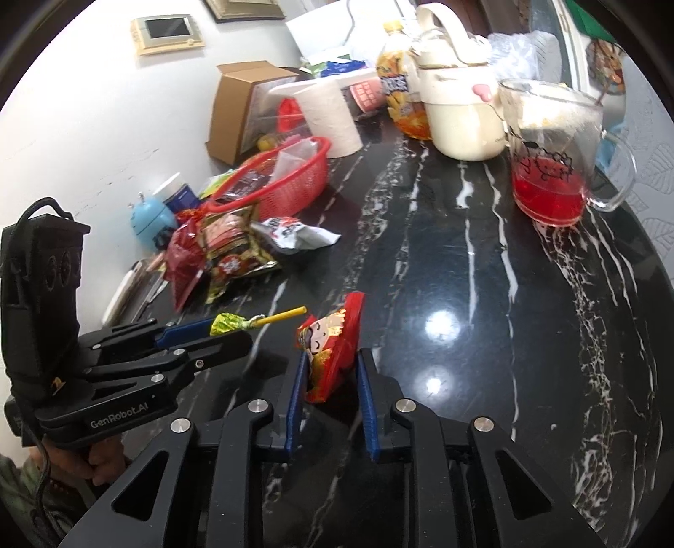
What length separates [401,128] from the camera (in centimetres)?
35.1

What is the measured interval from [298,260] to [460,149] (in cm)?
22.2

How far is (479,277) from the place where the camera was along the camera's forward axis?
0.518 ft

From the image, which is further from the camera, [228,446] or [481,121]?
[481,121]

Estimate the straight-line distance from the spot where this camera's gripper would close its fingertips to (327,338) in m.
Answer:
0.021

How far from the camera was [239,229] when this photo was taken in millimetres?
235

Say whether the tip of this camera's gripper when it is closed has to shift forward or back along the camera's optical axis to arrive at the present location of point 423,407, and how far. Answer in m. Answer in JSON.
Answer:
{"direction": "back", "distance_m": 0.057}

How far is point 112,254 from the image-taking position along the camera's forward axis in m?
0.373

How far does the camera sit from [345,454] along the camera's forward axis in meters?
0.120

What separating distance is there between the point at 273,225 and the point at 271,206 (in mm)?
33

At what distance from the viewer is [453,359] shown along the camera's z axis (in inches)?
5.18

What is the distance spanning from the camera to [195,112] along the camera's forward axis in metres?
0.502

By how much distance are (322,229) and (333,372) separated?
17.8 cm

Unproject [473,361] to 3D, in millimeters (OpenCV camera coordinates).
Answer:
(79, 41, 126)

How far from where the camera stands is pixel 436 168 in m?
0.265

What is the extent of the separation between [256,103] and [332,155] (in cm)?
27.9

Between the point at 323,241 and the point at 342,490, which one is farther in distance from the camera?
the point at 323,241

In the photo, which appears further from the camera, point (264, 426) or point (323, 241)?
point (323, 241)

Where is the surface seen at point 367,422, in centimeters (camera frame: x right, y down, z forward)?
(1.1, 4.2, 7.4)

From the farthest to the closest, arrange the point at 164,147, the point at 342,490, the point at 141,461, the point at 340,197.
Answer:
1. the point at 164,147
2. the point at 340,197
3. the point at 342,490
4. the point at 141,461

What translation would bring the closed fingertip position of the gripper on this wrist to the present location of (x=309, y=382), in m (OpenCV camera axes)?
(-0.011, 0.006, -0.018)

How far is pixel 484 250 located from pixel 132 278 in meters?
0.513

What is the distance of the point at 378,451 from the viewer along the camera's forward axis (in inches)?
2.38

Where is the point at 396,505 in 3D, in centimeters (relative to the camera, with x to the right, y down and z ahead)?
(3.2, 10.7, 9.1)

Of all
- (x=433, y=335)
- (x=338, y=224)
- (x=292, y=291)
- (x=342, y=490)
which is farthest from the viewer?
(x=338, y=224)

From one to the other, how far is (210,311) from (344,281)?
0.479 ft

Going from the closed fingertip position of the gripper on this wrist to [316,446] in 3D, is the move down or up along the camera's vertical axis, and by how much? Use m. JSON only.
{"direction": "down", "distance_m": 0.053}
